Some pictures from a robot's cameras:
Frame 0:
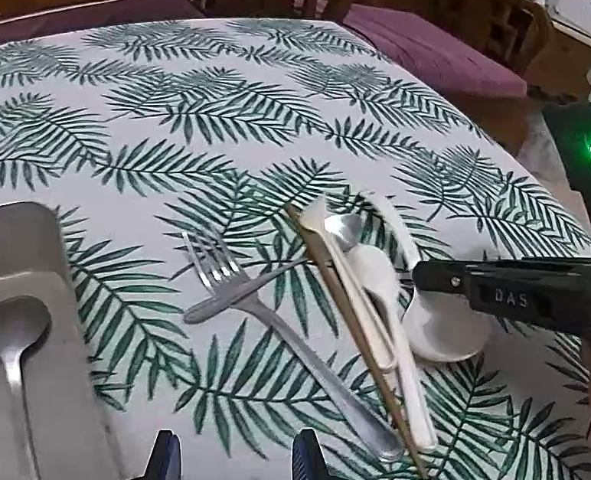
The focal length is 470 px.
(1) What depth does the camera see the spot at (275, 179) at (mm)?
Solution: 376 mm
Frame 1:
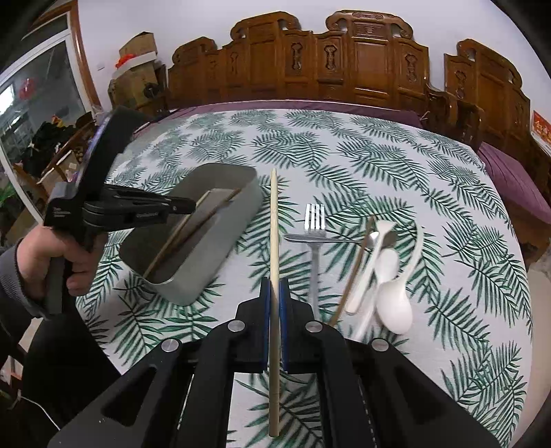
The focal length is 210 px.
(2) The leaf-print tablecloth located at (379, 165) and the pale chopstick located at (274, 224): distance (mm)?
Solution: 320 mm
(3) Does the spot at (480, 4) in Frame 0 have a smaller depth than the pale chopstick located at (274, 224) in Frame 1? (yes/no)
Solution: no
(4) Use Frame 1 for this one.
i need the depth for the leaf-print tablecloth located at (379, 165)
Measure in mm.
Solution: 360 mm
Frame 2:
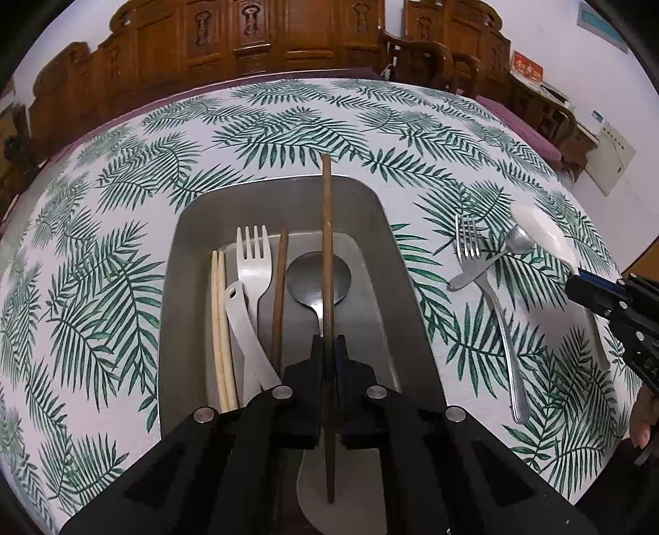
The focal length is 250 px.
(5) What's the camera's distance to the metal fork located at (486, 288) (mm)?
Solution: 176 mm
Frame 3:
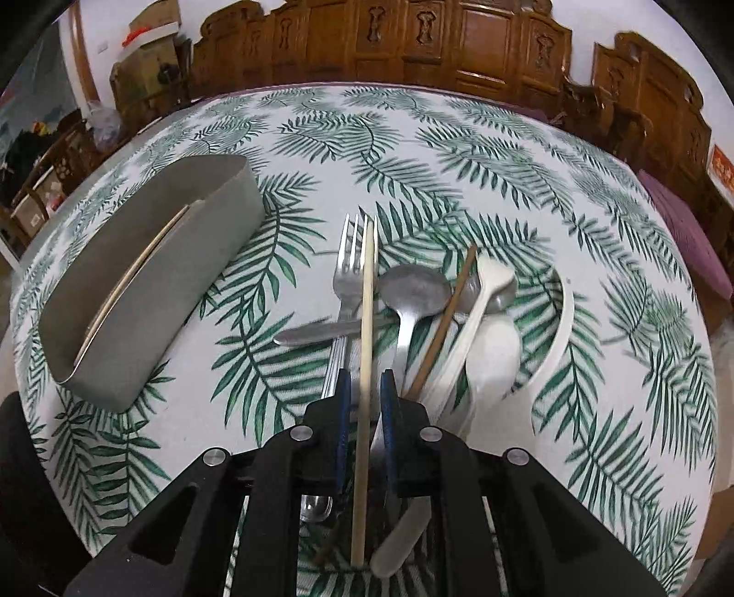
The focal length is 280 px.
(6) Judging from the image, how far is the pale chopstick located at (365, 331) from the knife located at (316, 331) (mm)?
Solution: 29 mm
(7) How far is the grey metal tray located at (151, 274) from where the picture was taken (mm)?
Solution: 128 mm
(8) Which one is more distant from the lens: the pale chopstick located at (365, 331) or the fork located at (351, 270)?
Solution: the fork
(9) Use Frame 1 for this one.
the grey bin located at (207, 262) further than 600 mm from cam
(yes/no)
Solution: no
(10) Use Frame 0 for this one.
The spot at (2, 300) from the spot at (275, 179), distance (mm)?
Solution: 223 mm
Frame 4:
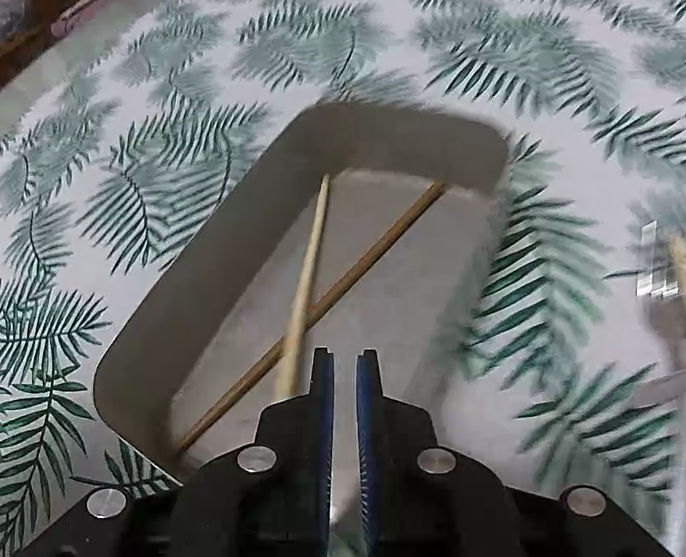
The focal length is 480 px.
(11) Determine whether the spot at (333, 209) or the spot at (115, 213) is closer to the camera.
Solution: the spot at (333, 209)
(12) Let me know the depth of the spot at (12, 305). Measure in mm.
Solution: 303 mm
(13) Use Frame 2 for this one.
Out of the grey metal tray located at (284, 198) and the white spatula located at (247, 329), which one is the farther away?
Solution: the grey metal tray
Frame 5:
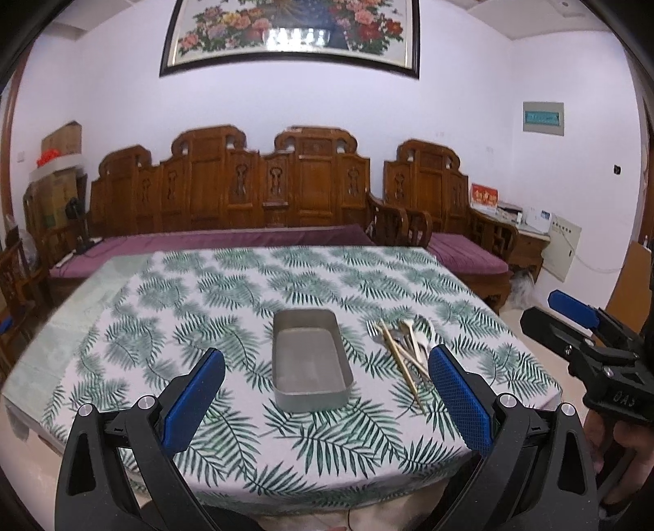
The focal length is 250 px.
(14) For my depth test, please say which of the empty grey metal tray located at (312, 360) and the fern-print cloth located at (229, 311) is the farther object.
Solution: the fern-print cloth
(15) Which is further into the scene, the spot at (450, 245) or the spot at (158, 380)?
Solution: the spot at (450, 245)
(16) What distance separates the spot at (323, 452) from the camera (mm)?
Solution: 291 mm
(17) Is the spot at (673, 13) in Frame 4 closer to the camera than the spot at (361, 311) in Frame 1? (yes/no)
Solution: no
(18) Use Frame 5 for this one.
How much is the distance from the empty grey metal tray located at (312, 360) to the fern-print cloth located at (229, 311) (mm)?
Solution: 249 mm
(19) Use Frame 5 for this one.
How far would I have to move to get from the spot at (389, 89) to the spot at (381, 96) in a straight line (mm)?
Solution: 92 mm
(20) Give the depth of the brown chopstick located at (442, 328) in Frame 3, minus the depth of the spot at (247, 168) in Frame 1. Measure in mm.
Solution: -148 mm
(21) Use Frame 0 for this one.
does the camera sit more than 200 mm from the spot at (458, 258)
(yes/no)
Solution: yes
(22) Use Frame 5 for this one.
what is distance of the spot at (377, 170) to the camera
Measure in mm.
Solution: 1565 mm
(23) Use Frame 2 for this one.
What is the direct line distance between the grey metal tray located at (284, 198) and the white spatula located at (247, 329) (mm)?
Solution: 89 mm
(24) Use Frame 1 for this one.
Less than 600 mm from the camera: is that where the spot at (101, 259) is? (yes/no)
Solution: yes
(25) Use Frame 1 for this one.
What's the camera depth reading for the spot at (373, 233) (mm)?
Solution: 253 mm
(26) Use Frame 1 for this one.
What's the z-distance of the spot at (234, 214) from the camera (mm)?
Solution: 259 mm
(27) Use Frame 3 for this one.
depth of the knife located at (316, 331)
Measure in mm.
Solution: 157 mm
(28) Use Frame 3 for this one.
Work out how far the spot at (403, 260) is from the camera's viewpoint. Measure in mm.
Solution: 185 mm
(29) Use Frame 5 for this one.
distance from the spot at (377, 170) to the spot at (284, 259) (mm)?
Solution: 1099 mm
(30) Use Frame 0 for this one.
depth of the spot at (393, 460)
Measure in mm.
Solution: 220 mm
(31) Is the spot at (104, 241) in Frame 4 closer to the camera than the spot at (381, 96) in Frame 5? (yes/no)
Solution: yes
